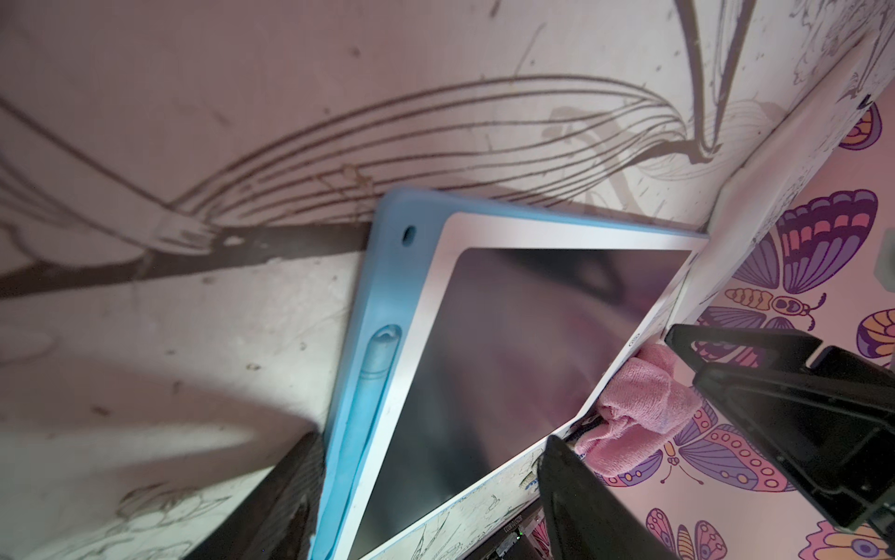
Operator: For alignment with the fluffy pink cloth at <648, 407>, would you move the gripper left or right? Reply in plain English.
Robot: Right, I think.
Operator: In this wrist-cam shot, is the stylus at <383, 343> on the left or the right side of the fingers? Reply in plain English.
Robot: That's left.
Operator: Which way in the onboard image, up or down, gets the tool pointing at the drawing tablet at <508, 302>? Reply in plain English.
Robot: Shift up.
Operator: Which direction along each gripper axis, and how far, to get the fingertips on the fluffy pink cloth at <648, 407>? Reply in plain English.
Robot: Go 21.0 cm right, 15.8 cm down and 15.5 cm forward.
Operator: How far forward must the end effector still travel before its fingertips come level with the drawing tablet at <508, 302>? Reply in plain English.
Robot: Approx. 2.7 cm.
